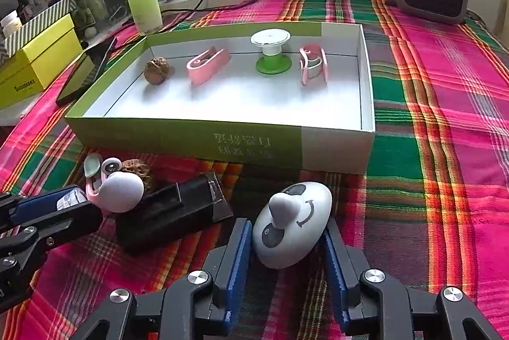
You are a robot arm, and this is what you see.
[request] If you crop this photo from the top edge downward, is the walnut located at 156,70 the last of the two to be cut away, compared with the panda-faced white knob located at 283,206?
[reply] No.
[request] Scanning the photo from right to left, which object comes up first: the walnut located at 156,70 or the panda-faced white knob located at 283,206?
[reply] The panda-faced white knob.
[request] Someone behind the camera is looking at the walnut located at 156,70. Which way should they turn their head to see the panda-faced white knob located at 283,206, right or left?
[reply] Right.
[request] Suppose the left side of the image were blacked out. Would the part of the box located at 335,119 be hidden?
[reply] No.
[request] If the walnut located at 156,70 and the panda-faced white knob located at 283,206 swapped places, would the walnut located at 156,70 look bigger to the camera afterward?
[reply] Yes.
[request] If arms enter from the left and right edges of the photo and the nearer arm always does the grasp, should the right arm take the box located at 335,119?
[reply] Yes.
